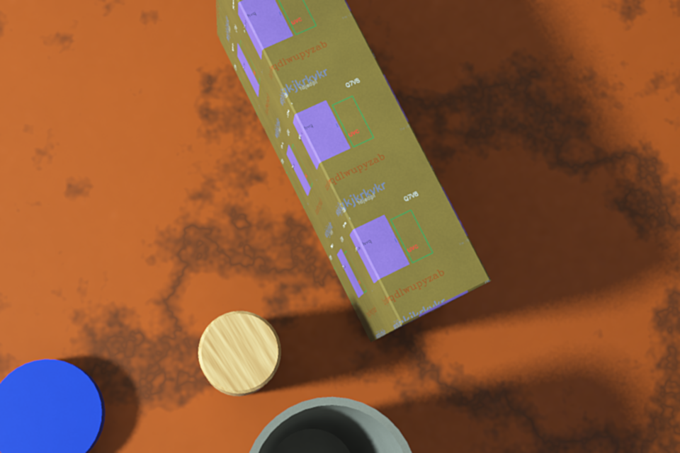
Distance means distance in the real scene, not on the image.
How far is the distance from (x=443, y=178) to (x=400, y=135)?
10.0cm

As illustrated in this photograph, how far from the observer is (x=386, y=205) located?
415 millimetres

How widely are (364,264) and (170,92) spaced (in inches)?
5.98

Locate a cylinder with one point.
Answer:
(239, 352)

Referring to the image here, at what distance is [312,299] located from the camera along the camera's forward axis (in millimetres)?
498

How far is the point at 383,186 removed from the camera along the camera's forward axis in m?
0.416

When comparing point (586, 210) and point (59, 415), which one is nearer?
point (59, 415)

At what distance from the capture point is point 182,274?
1.622 feet

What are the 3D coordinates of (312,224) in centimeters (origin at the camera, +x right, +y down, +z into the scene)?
(-1.3, -0.1, 50.1)

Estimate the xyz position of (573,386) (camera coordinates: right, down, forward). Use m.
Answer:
(0.113, 0.078, 0.504)

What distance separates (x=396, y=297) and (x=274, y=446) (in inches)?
4.04

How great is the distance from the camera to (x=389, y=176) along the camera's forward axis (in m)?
0.417

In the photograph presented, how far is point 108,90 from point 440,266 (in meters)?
0.198

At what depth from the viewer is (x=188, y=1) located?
1.703ft

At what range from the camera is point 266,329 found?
435mm

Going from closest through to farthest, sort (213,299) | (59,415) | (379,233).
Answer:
1. (379,233)
2. (59,415)
3. (213,299)

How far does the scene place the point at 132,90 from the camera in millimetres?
508
